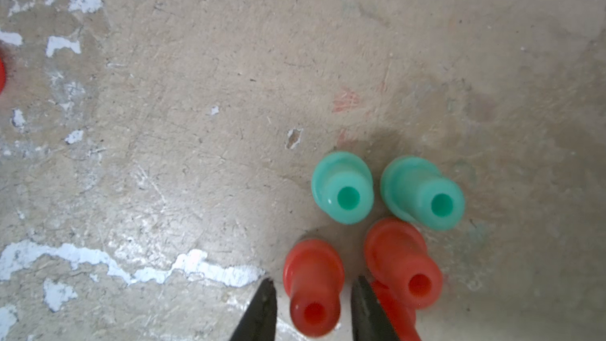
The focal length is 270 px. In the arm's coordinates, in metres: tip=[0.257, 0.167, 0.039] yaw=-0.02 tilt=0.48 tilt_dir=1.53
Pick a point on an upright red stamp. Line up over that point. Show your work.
Upright red stamp: at (314, 299)
Spot straight below the gripper: (313, 293)
Gap right in the image ≈ 0.000 m
Gap up in the image ≈ 0.000 m
Image right, in the arm's axes = (cos(yaw), sin(yaw)) = (cos(-0.02), sin(-0.02)) = (1.000, -0.020)
Image up, in the arm's axes = (-sin(yaw), cos(yaw)) = (0.020, 1.000)
Move = gap right × image right + gap up × image up = 0.000 × (1.000, -0.020) + 0.000 × (0.020, 1.000) = (0.000, 0.000) m
Target = tip + move = (0.257, 0.167) + (0.000, 0.000) = (0.257, 0.167) m
Distance to move = √(0.000² + 0.000²) = 0.000 m
Already lined up (within 0.02 m)? 0.000 < 0.02, so yes
